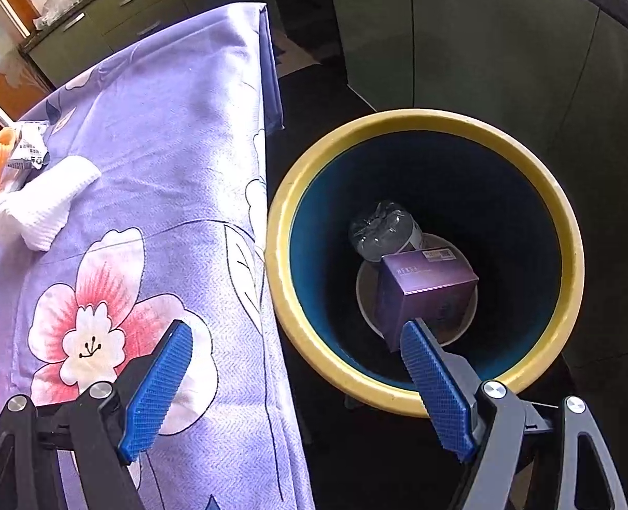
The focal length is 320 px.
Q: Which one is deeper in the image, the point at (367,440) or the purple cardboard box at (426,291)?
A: point at (367,440)
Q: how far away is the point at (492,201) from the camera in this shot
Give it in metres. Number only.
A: 0.248
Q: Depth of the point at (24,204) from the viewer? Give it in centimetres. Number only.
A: 15.8
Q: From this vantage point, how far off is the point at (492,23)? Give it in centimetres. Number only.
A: 36.3
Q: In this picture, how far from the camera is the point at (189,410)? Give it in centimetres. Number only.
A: 13.0
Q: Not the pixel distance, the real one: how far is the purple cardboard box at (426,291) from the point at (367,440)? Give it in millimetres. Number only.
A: 500
